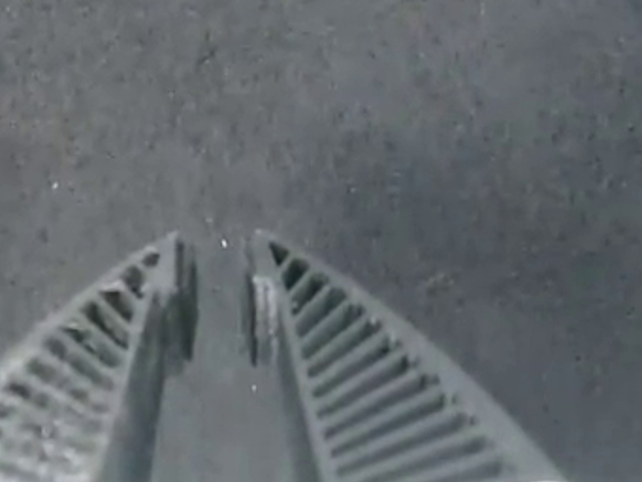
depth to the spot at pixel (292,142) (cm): 19
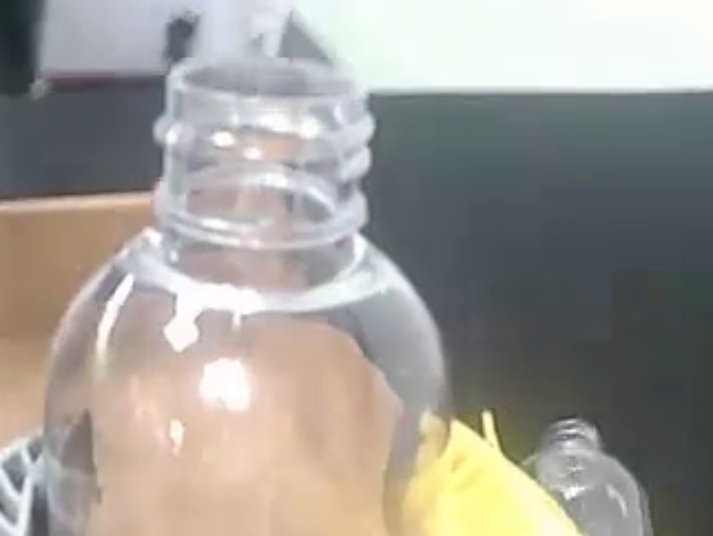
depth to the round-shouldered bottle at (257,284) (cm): 10
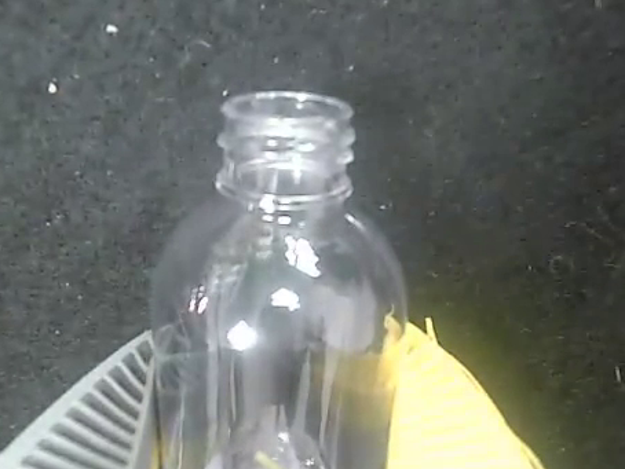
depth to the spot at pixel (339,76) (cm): 12
